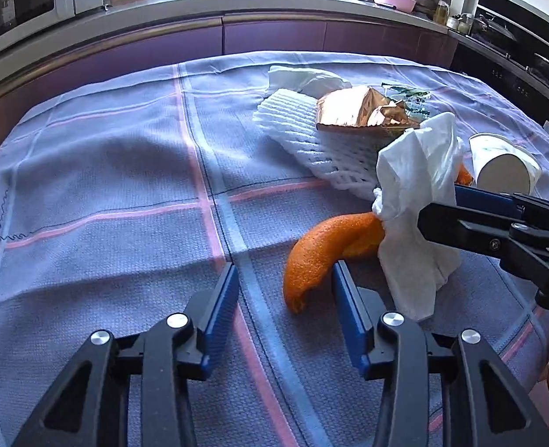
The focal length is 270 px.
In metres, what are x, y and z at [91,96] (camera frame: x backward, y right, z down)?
(-0.211, -0.193, -0.126)

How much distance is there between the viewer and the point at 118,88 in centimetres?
22.2

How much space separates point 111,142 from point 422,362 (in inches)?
7.82

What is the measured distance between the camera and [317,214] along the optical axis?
13.9 centimetres

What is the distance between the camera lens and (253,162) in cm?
16.0

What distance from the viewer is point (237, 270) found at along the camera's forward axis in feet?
0.36

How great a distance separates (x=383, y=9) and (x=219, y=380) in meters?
1.07

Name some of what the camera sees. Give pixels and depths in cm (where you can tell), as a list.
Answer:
- stove (531,52)
- purple kitchen counter (281,30): 54.5 cm
- blue checked cloth (105,189): 13.4 cm
- orange peel (324,250): 11.1 cm

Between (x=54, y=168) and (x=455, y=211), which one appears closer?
(x=455, y=211)

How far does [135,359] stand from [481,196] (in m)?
0.18

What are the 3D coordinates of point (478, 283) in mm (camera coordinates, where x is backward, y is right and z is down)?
(-118, 114, 37)

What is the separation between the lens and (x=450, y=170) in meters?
0.10

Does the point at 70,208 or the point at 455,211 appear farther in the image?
the point at 70,208

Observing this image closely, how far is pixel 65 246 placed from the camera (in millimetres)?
107

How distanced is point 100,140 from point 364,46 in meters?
0.91

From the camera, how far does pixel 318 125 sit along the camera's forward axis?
165 millimetres

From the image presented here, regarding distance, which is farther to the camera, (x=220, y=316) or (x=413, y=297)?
(x=413, y=297)

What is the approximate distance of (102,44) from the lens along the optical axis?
1.120 ft
